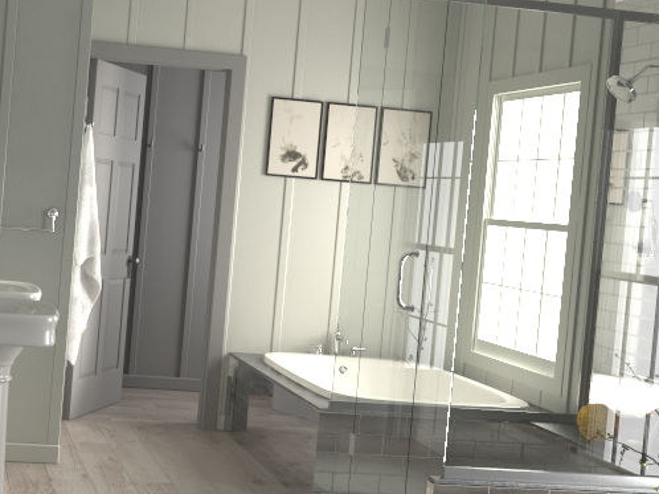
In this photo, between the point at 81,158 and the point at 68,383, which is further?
the point at 68,383

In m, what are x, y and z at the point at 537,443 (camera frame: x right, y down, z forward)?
(0.71, 0.68, 4.30)

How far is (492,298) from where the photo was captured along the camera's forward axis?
4.21 m

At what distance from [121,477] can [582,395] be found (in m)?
2.25

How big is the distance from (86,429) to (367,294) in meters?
2.26

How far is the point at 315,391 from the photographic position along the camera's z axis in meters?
5.74

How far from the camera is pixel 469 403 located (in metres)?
4.21

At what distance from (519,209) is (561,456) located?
0.88 meters

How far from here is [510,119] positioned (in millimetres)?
4196

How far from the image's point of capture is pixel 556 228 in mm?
4271

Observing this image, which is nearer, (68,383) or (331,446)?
(331,446)

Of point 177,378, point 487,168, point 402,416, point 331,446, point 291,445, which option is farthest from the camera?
point 177,378

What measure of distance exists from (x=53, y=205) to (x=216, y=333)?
1635 mm

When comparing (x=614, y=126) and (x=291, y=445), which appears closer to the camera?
(x=614, y=126)

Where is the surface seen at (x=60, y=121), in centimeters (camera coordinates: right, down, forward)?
(-128, -61, 551)

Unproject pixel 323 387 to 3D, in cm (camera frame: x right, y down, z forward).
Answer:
(-3, 67, 570)

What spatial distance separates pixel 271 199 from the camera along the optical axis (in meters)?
6.93

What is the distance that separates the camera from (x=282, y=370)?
624 cm

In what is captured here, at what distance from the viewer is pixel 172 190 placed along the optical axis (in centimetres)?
806

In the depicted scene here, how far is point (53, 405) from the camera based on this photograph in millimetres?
5572

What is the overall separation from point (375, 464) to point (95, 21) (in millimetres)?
3145

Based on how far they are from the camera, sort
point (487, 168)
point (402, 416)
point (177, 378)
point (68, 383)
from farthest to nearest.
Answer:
point (177, 378)
point (68, 383)
point (402, 416)
point (487, 168)

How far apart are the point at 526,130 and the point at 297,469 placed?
213cm
